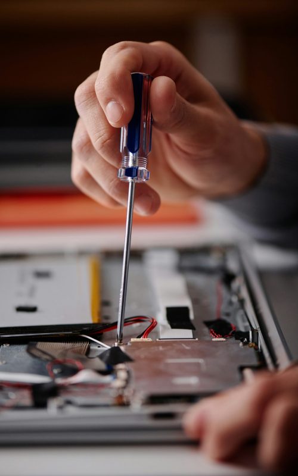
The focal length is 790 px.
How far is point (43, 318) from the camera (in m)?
0.49
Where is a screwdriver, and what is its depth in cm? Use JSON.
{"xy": [133, 170], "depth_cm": 46.4}
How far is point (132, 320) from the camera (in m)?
0.49
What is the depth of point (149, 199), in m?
0.52
